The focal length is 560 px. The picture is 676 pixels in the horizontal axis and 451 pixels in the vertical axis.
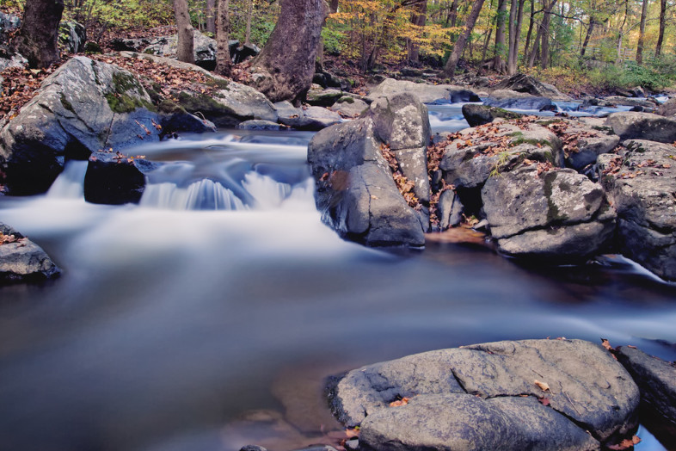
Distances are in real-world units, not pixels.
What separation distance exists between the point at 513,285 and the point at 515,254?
2.12ft

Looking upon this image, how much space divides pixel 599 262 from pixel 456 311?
6.87 ft

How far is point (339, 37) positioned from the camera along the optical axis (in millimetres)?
22260

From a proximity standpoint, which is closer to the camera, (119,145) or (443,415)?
(443,415)

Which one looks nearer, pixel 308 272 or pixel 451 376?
pixel 451 376

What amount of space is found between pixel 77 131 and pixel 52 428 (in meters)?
5.51

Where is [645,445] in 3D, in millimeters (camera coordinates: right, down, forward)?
(1834, 1304, 3240)

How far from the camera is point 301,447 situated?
3159mm

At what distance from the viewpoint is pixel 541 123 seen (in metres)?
8.82

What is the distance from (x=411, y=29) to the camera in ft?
73.1

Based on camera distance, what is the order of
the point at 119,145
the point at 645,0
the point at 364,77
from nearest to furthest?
the point at 119,145 < the point at 364,77 < the point at 645,0

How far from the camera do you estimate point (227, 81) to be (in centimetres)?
1166

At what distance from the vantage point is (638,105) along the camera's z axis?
2234cm

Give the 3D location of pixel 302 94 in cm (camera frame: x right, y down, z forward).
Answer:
(-80, -311, 1327)

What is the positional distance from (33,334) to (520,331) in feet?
13.1

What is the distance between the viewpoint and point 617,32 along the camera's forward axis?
40471mm

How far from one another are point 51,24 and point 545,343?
9.03 m

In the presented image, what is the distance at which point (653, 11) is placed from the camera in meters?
47.0

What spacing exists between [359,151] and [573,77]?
29029 mm

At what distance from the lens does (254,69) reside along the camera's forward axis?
43.4ft

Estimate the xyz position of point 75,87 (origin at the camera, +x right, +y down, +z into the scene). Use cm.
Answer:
(-372, -197, 816)

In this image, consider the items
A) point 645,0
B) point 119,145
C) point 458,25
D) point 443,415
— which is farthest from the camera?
point 645,0

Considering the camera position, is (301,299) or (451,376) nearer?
(451,376)
